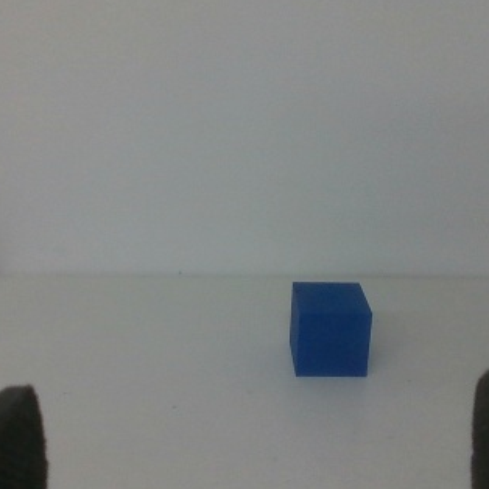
Is the width of the blue cube at (330, 330) shorter than 4.3 inches?
Answer: Yes
Which horizontal direction should the blue cube at (330, 330) be moved so that it is in the centre of the image, not off to one side?
Answer: Left
